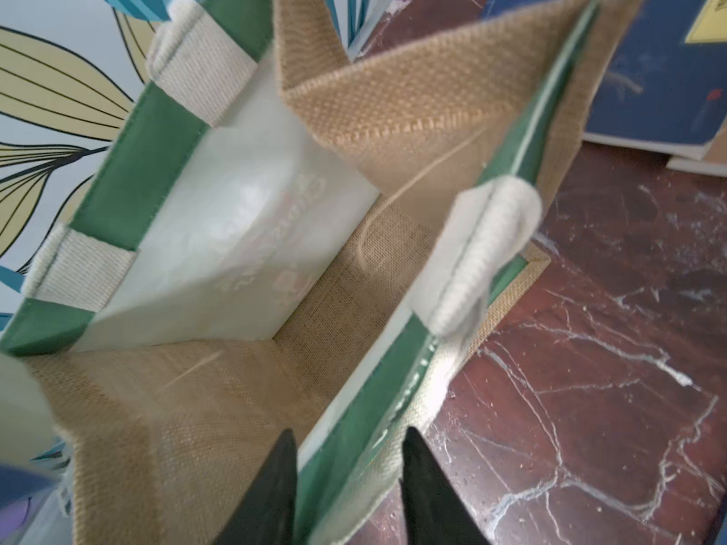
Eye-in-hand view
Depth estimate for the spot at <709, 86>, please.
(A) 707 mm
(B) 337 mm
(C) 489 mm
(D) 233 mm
(D) 233 mm
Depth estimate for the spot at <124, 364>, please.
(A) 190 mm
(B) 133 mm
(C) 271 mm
(A) 190 mm
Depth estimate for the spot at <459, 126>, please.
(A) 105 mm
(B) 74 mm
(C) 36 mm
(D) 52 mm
(A) 105 mm
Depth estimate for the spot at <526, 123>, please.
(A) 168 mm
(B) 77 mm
(B) 77 mm
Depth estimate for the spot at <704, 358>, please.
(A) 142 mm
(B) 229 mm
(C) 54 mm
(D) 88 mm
(B) 229 mm
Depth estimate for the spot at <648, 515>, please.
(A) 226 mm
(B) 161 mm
(A) 226 mm
